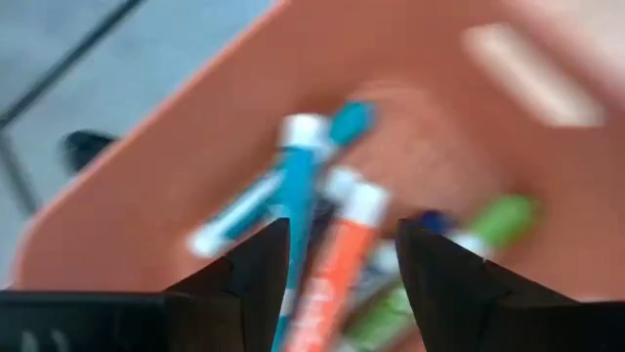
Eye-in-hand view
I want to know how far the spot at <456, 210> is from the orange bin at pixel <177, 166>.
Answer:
135 millimetres
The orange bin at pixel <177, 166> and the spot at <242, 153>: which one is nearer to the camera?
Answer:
The orange bin at pixel <177, 166>
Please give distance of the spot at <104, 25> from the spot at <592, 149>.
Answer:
1621 millimetres
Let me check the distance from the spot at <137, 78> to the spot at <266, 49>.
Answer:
1304 millimetres
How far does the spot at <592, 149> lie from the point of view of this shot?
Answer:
102 millimetres
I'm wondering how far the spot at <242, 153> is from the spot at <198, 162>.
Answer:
23 millimetres
